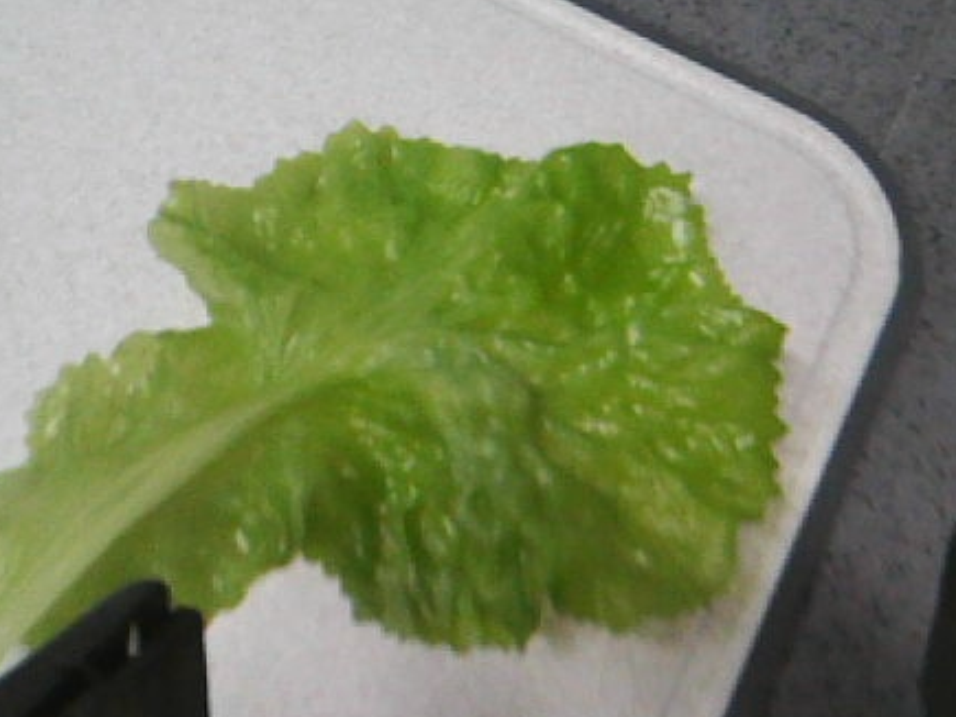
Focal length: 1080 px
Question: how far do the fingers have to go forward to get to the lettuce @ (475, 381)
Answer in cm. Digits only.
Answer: 8.5

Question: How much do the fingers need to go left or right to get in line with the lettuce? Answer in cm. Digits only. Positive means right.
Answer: -1.6

